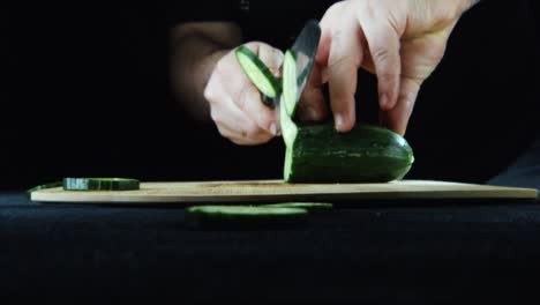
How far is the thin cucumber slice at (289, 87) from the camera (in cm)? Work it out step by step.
Edge pixels: (287, 50), (291, 116)
Real size ~ 4.8 cm
Size in the image = sqrt((291 - 287)**2 + (116 - 50)**2) = 66 px
Focal length ~ 1490 px
Depth = focal length * real size / size in the image = 1490 * 4.8 / 66 = 108.4 cm
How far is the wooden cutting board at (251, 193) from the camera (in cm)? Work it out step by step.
Edge pixels: (28, 193), (522, 187)
Real size ~ 33.2 cm
Size in the image = sqrt((522 - 28)**2 + (193 - 187)**2) = 494 px
Depth = focal length * real size / size in the image = 1490 * 33.2 / 494 = 100.1 cm
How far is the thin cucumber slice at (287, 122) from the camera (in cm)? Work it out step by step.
Edge pixels: (281, 94), (291, 147)
Real size ~ 4.0 cm
Size in the image = sqrt((291 - 281)**2 + (147 - 94)**2) = 54 px
Depth = focal length * real size / size in the image = 1490 * 4.0 / 54 = 110.4 cm
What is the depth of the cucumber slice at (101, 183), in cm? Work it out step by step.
Edge pixels: (62, 183), (139, 183)
Real size ~ 5.4 cm
Size in the image = 139 - 62 = 77 px
Depth = focal length * real size / size in the image = 1490 * 5.4 / 77 = 104.5 cm
